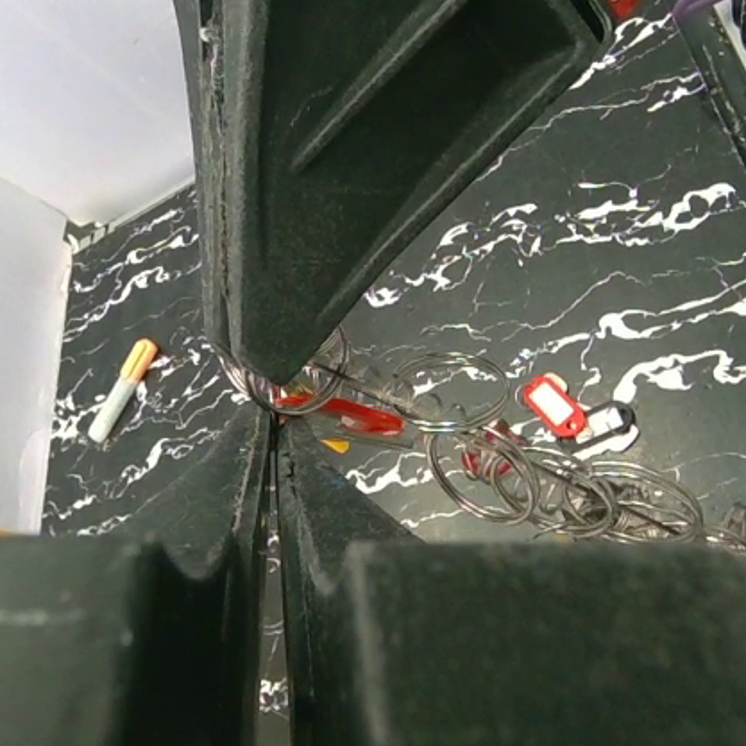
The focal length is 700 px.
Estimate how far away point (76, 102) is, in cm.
77.3
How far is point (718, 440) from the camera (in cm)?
39.2
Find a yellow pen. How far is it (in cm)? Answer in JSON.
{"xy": [140, 358], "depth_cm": 73.1}
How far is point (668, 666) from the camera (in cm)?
3.0
